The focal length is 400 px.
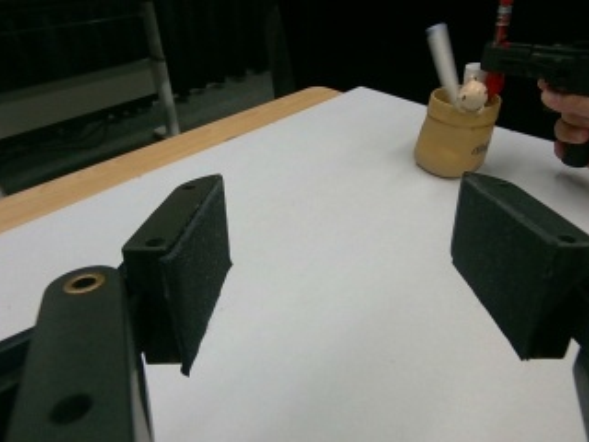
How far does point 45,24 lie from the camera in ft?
5.77

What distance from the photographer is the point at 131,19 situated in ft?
6.67

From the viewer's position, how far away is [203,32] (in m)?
2.37

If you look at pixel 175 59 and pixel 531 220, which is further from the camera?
pixel 175 59

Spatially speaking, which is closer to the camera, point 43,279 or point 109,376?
point 109,376

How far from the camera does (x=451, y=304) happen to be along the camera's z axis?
0.29 m

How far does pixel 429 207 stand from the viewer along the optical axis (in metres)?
0.39

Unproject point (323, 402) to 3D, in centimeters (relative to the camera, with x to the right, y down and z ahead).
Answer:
(1.7, 10.6, 23.2)

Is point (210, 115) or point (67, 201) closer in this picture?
point (67, 201)

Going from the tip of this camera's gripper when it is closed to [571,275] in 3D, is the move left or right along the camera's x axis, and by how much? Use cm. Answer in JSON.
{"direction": "right", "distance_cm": 4.3}

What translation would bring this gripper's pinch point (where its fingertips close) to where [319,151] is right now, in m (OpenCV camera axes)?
(0.020, -0.079, 0.374)

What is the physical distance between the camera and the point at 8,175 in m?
1.79

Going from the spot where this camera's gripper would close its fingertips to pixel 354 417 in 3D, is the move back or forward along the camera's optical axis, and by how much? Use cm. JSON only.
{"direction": "forward", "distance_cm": 11.7}

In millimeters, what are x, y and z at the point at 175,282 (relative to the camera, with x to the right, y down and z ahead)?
(-23, 12, 78)

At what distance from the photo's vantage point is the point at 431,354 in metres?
0.25

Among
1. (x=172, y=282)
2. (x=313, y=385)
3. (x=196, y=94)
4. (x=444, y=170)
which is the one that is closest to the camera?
(x=172, y=282)

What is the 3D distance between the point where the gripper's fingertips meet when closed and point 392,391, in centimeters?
17.4

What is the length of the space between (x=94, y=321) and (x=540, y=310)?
81 millimetres

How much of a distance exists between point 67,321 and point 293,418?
0.19 meters

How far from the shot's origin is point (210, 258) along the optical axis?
0.324 feet

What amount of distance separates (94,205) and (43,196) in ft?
0.30

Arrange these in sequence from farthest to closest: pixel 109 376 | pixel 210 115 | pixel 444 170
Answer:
pixel 210 115
pixel 444 170
pixel 109 376

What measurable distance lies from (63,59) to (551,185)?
6.941 feet

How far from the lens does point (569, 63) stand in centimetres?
32.6

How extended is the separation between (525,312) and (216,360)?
21.3 cm

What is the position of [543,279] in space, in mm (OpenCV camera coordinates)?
(49, 11, 75)

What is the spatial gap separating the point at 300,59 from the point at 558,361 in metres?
1.46
